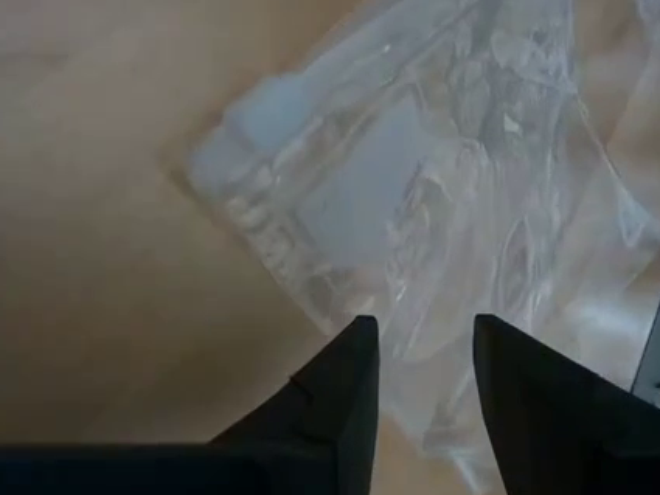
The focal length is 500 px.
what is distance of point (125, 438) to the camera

Around 8.6 cm.

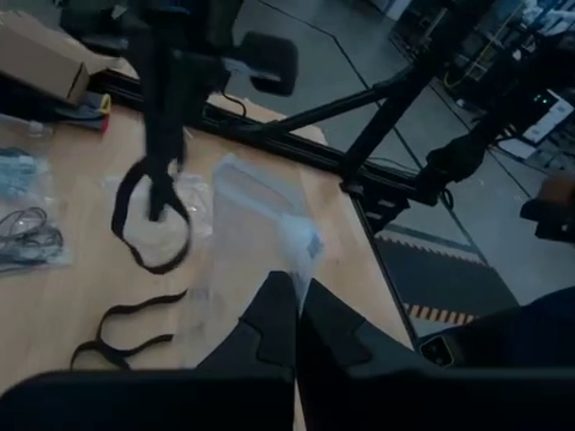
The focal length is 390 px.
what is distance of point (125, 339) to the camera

Around 38.1 cm.

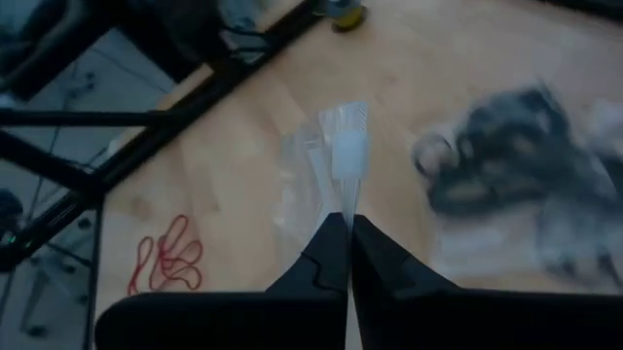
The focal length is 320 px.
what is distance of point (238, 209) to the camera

Around 43.0 cm.

